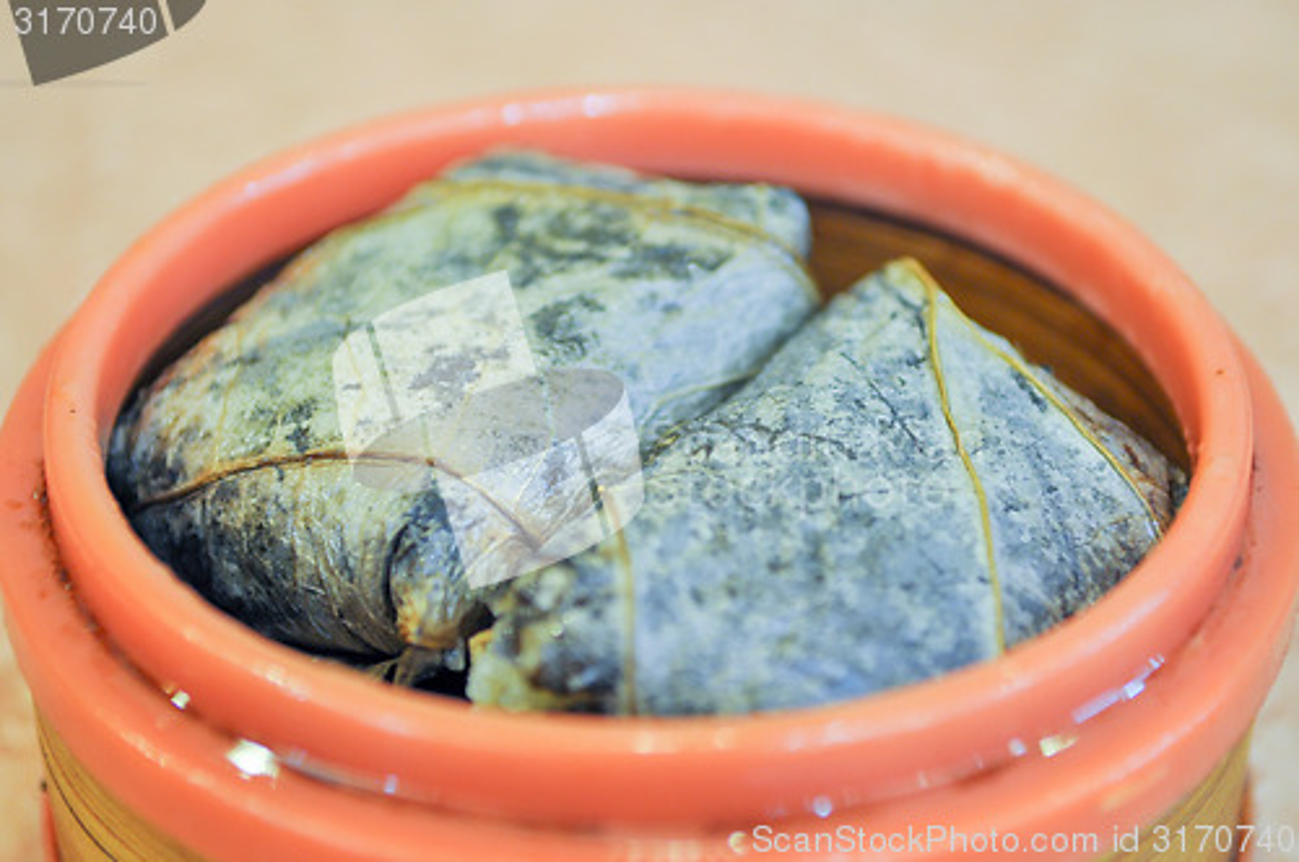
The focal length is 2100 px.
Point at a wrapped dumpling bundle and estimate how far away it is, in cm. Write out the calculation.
Location: (837, 525)
Endpoints: (468, 686), (1113, 421)
Size in the image = sqrt((1113 - 468)**2 + (686 - 421)**2) = 697 px
True size ~ 9.4 cm
Depth = focal length * true size / size in the image = 2100 * 9.4 / 697 = 28.3 cm
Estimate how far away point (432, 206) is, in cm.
34.7
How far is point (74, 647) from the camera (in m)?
0.27
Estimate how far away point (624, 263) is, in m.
0.33
